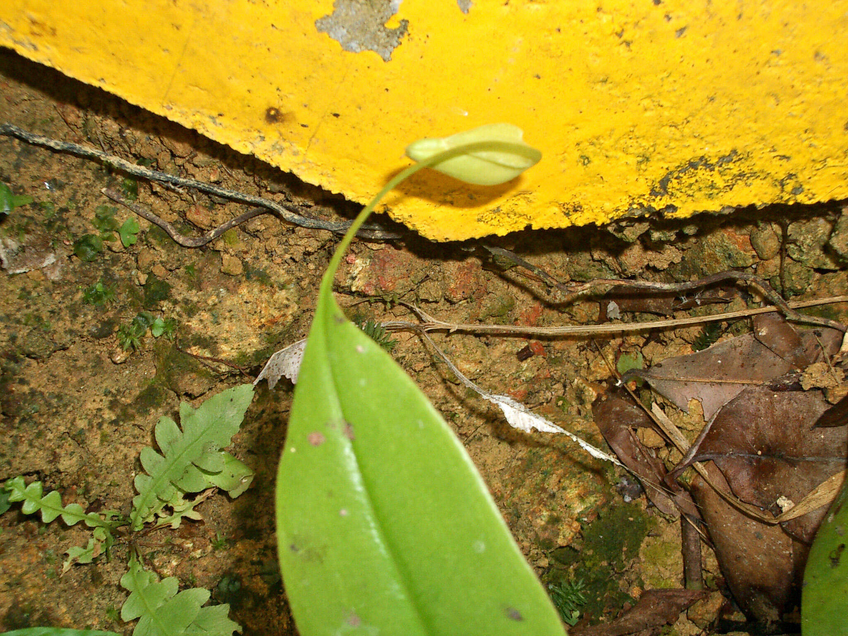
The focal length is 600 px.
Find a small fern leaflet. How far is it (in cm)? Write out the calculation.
Position in the image: (188, 450)
Edges: (131, 518), (246, 384)
Apparent size = √((246 − 131)² + (518 − 384)²) = 177 px
Actual size ≈ 5.1 cm
Distance = focal length × actual size ÷ apparent size = 600 × 5.1 ÷ 177 = 17.3 cm
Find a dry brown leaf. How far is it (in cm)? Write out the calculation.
Position in the image: (732, 367)
Edges: (628, 376), (840, 337)
Apparent size = √((840 − 628)² + (376 − 337)²) = 216 px
Actual size ≈ 6.9 cm
Distance = focal length × actual size ÷ apparent size = 600 × 6.9 ÷ 216 = 19.2 cm
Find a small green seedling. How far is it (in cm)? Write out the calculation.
Position in the image: (140, 330)
Edges: (118, 338), (175, 321)
Apparent size = √((175 − 118)² + (338 − 321)²) = 59 px
Actual size ≈ 1.7 cm
Distance = focal length × actual size ÷ apparent size = 600 × 1.7 ÷ 59 = 17.3 cm
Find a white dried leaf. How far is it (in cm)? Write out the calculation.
Position in the image: (522, 411)
Edges: (422, 335), (626, 469)
Apparent size = √((626 − 422)² + (469 − 335)²) = 244 px
Actual size ≈ 7.2 cm
Distance = focal length × actual size ÷ apparent size = 600 × 7.2 ÷ 244 = 17.7 cm
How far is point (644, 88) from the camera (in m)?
0.134
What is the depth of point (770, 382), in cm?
18.8
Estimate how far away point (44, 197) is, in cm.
15.9
